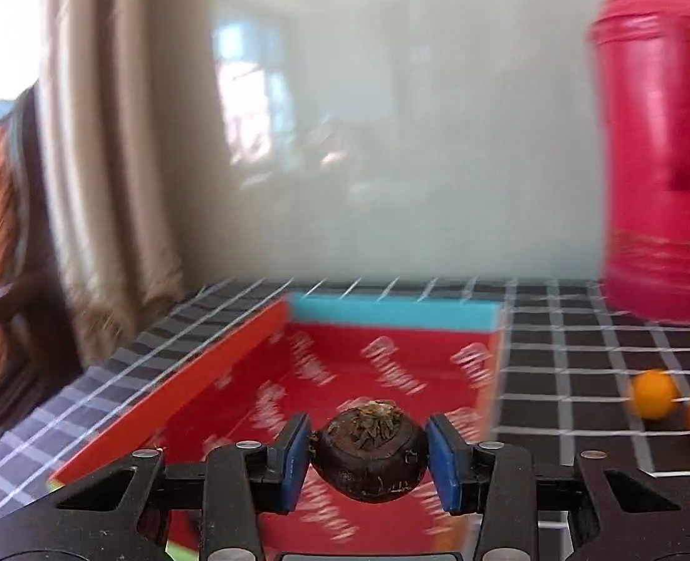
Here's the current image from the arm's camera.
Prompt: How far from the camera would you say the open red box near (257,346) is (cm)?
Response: roughly 32.0 cm

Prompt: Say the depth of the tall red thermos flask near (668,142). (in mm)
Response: roughly 299 mm

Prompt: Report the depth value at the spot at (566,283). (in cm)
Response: roughly 47.9 cm

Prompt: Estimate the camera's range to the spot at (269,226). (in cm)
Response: roughly 62.9 cm

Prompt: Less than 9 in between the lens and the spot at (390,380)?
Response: no

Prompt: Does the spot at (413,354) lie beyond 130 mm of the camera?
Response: yes

